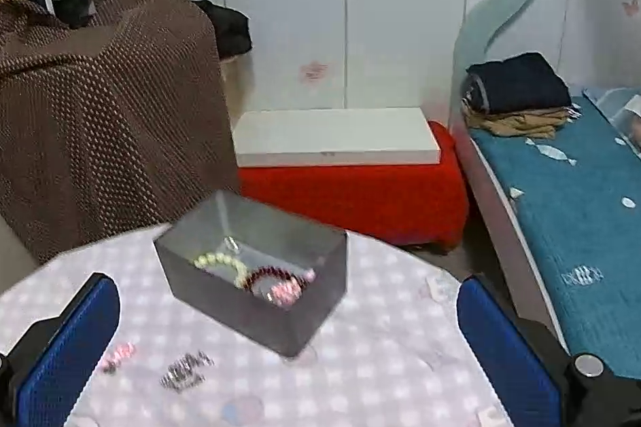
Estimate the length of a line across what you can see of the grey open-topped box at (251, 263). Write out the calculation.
Actual span ≈ 11.3 cm
Edge pixels: (221, 322), (279, 210)
Span in the image = sqrt((279 - 221)^2 + (322 - 210)^2) = 126 px
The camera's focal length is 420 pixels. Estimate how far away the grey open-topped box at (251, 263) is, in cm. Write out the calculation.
Distance from the camera = focal length * actual span / span in the image = 420 * 11.3 / 126 = 37.7 cm
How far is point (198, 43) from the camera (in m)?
0.961
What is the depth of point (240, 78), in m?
1.450
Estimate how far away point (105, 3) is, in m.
1.108
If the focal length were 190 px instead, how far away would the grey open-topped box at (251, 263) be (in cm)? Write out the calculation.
Distance from the camera = focal length * actual span / span in the image = 190 * 11.3 / 126 = 17.0 cm
